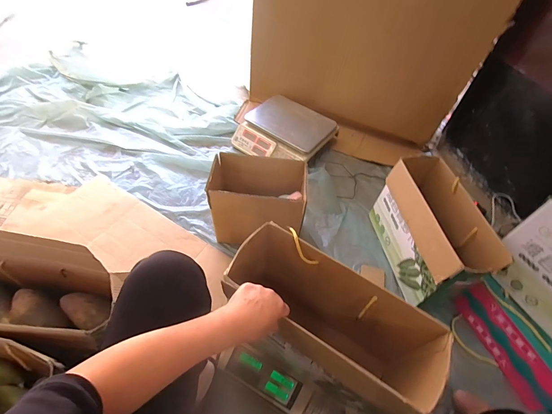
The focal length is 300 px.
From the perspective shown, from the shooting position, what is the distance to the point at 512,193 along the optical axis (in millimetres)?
1042

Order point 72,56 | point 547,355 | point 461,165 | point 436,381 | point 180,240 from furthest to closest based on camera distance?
1. point 72,56
2. point 461,165
3. point 180,240
4. point 547,355
5. point 436,381

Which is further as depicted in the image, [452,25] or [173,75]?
[173,75]

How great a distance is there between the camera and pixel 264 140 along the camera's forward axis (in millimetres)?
1209

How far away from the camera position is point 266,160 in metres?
0.855

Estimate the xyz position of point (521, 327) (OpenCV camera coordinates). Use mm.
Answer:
(596, 293, 725)

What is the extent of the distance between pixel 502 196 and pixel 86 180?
151.4cm

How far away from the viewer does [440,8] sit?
102.5cm

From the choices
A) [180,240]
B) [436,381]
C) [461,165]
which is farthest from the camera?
[461,165]

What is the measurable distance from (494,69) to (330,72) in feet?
1.939

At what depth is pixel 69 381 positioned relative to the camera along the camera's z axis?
0.285m

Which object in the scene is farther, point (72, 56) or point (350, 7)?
point (72, 56)

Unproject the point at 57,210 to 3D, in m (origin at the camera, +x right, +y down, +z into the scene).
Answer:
(-0.739, 0.013, 1.007)

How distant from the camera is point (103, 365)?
31.5cm

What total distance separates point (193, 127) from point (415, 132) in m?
0.918

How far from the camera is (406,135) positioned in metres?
1.222

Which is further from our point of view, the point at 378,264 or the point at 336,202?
the point at 336,202

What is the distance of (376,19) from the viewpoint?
113.7cm

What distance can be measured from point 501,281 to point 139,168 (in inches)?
48.49

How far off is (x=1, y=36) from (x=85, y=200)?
1.600m

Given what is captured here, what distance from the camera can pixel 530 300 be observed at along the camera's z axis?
73.7cm

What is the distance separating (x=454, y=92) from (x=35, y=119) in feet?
5.541

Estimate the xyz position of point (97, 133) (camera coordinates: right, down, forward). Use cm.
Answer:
(-75.8, -31.2, 126.8)
